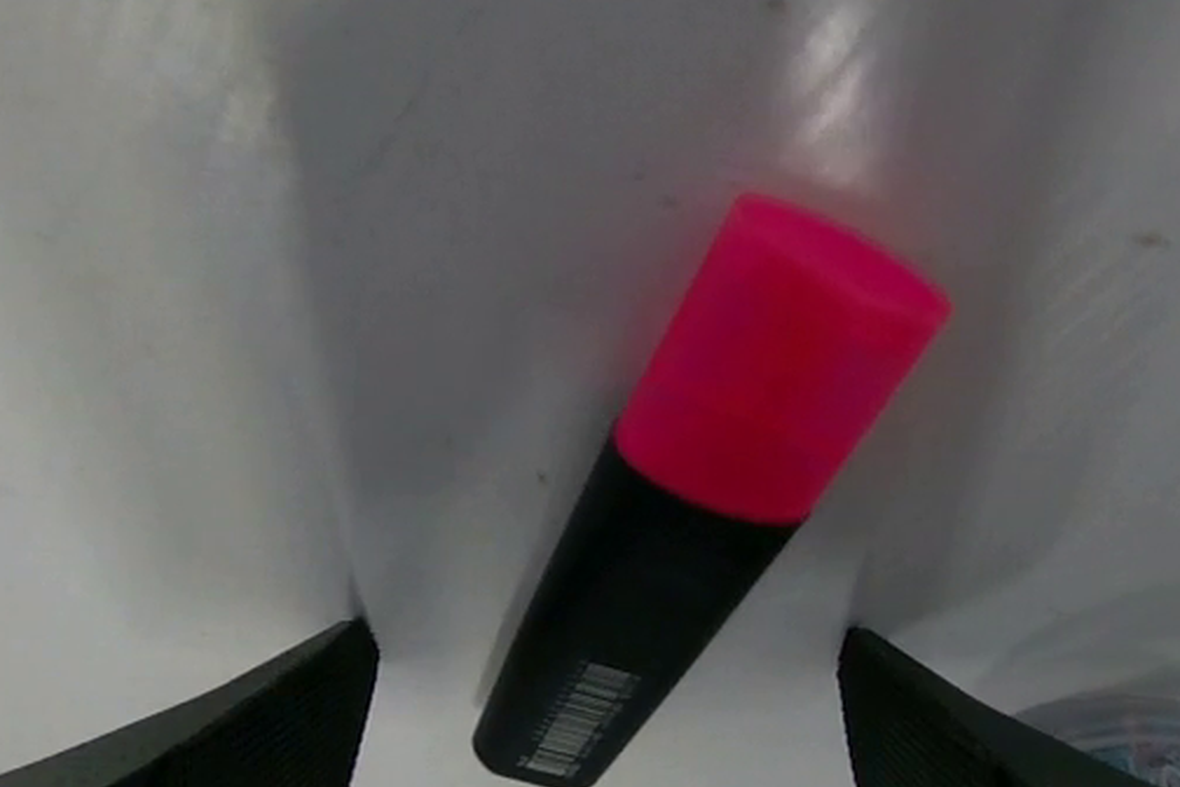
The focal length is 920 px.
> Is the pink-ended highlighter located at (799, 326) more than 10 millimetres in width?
Yes
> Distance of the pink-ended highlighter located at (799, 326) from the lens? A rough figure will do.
Depth: 0.10 metres.
